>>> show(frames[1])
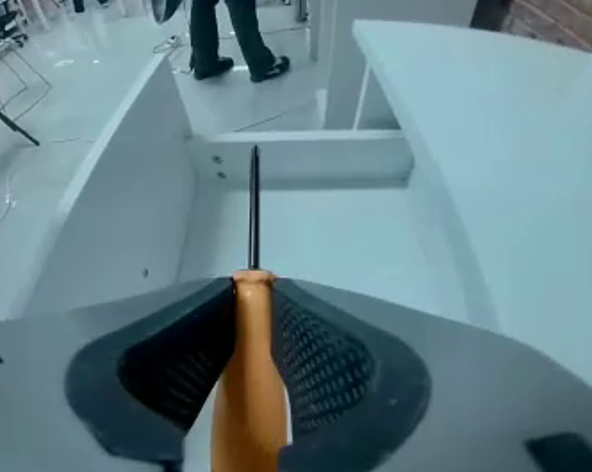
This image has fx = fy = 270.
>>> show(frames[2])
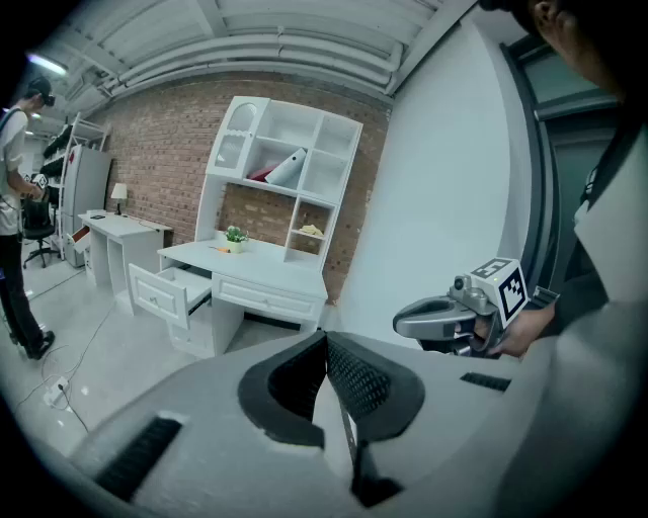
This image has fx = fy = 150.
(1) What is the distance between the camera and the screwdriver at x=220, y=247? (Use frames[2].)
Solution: approximately 101.1 centimetres
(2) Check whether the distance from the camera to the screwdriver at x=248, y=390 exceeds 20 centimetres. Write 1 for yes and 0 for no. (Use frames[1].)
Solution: 0
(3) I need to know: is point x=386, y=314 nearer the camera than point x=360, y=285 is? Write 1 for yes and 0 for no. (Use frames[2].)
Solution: 1
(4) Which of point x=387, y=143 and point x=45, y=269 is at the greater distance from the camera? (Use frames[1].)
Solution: point x=387, y=143
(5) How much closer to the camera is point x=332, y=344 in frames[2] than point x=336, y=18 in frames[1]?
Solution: 51.9 centimetres
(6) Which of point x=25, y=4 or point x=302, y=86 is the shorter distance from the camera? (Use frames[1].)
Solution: point x=302, y=86
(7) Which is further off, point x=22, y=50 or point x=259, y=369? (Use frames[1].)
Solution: point x=22, y=50
